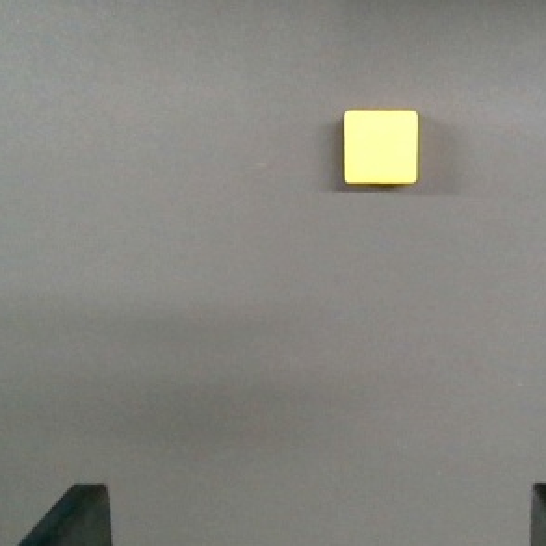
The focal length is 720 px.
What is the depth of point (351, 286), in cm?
56.6
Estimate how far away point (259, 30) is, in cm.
53.8
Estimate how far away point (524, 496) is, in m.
0.588
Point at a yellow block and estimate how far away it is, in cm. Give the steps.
Pixel: (379, 136)
Endpoints: (380, 110), (380, 184)
Size in the image = 184 - 110 = 74 px
Actual size ≈ 5.1 cm
Distance = focal length × actual size / size in the image = 720 × 5.1 / 74 = 49.6 cm
